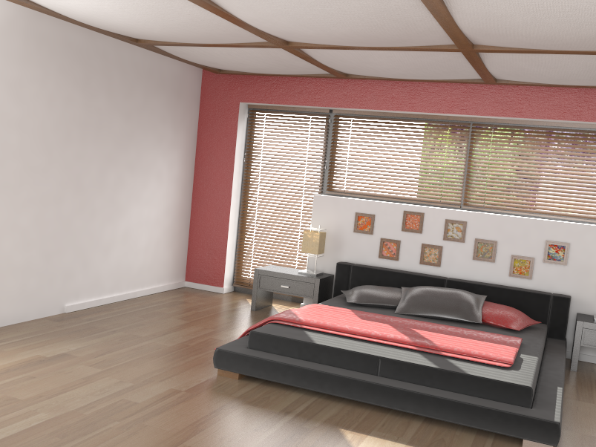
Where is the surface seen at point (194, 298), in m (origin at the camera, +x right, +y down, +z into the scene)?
(-1.08, 0.78, 6.85)

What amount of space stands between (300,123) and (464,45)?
2.87m

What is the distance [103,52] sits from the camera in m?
5.81

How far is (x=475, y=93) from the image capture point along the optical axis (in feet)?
20.2

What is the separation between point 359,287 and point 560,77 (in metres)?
2.38

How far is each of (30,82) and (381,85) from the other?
10.6 feet

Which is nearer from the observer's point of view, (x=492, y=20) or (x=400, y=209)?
(x=492, y=20)

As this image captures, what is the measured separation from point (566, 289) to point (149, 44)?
166 inches

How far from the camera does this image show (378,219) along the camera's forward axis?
6.47m

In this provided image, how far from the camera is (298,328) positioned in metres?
4.66

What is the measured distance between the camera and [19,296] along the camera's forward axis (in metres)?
5.25

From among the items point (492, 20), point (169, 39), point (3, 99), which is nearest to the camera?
point (492, 20)

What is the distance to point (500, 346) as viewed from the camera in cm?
449

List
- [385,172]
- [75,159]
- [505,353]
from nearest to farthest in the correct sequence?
[505,353], [75,159], [385,172]

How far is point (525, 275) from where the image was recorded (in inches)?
234

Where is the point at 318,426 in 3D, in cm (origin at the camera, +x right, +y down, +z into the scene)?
(11, 114, 369)

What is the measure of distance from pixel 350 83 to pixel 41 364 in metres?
3.96

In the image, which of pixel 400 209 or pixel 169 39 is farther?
pixel 400 209

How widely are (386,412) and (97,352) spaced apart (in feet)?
6.87

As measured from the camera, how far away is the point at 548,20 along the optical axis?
347 centimetres

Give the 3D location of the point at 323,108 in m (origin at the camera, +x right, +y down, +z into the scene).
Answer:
(0.27, -1.21, 6.93)

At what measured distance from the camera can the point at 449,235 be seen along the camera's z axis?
6.20m

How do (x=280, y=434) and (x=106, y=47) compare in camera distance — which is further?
(x=106, y=47)
